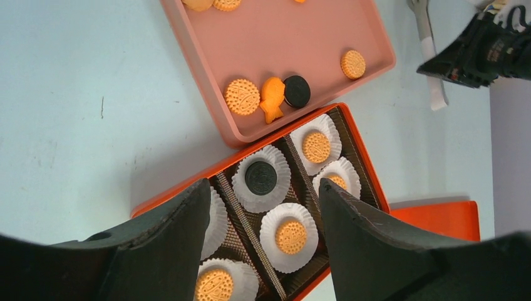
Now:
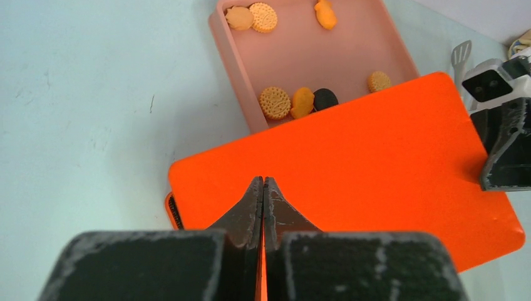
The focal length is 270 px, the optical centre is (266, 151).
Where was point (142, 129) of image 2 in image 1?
[94, 138]
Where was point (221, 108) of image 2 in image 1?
[184, 105]
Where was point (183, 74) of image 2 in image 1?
[135, 67]
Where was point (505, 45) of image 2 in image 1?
[478, 8]
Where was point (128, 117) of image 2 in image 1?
[76, 126]
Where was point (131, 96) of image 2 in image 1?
[75, 101]
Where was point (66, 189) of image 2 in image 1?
[13, 216]
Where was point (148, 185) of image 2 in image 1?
[109, 199]
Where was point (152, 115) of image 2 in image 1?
[104, 120]
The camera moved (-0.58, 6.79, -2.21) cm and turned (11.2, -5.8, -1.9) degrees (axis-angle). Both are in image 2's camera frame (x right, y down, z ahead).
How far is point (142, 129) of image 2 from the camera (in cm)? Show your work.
Match in image 1: (94, 138)
Lens distortion: small
With the camera's turn undone = (94, 138) rotated by (-11.2, 5.8, 1.9) degrees = (129, 185)
Disparity in y = 185 - 129 = 56 px
Pixels from centre = 185 - 151 = 34 px
Depth = (focal length * move down - pixels from centre * move ahead) / disparity = (270 * 6.79 - 34 * (-2.21)) / 56 = (1833.3 - (-75.14)) / 56 = 1908.44 / 56 = 34.1 cm
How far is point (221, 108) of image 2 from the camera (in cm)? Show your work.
Match in image 1: (184, 105)
Lens distortion: small
With the camera's turn undone = (184, 105) rotated by (-11.2, 5.8, 1.9) degrees = (215, 157)
Disparity in y = 157 - 108 = 49 px
Pixels from centre = 157 - 151 = 6 px
Depth = (focal length * move down - pixels from centre * move ahead) / disparity = (270 * 6.79 - 6 * (-2.21)) / 49 = (1833.3 - (-13.26)) / 49 = 1846.56 / 49 = 37.7 cm
